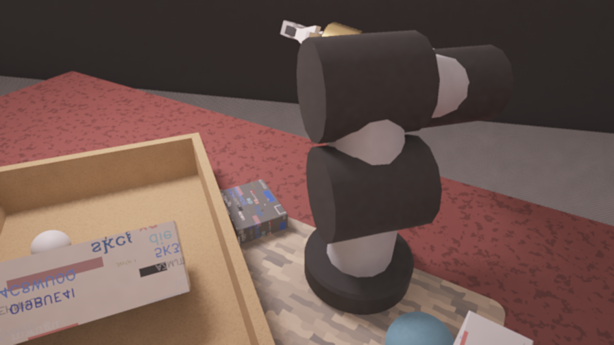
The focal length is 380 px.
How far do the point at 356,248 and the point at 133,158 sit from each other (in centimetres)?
37.8

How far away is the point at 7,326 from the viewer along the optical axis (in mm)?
342

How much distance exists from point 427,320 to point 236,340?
0.649ft

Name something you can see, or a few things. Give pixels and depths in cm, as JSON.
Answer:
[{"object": "box", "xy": [253, 211], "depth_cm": 53.1}]

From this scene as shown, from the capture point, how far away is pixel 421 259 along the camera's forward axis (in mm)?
504

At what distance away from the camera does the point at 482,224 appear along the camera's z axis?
0.56 metres

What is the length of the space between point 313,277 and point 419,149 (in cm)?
18.9

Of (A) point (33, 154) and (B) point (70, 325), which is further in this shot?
(A) point (33, 154)

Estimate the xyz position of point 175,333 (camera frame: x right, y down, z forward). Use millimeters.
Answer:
(-142, 174, 407)

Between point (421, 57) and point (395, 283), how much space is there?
9.65 inches

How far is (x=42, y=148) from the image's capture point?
2.304ft

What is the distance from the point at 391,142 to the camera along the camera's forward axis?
36.2cm

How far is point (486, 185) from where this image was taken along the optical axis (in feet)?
6.94

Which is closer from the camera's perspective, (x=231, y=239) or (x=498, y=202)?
(x=231, y=239)

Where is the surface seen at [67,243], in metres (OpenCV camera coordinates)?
(-0.300, 0.089, 0.473)

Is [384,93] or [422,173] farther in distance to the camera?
[422,173]

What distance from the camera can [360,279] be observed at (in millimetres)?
431

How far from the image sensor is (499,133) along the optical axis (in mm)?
2587
